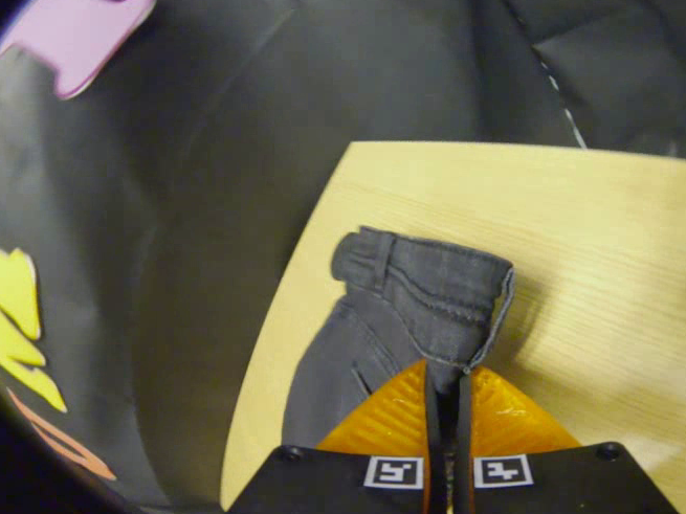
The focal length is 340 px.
distance camera the spot at (340, 207) Answer: ~39.3 cm.
Taking depth into account, what's the distance between the spot at (565, 197) and the spot at (318, 103)? Answer: ~37.8 cm.
camera to the spot at (214, 372) distance pls Answer: ~48.6 cm.
Check the photo: how much farther is the spot at (550, 129) than the spot at (642, 414)? Answer: ~47.7 cm.
Of the two, the spot at (565, 197) and the spot at (318, 103), which is closest to the camera? Answer: The spot at (565, 197).
How much distance separates the camera from the spot at (162, 277)? Answer: ~40.0 cm.
what's the real distance the spot at (550, 129) to the spot at (214, 372) Answer: ~82.5 cm.
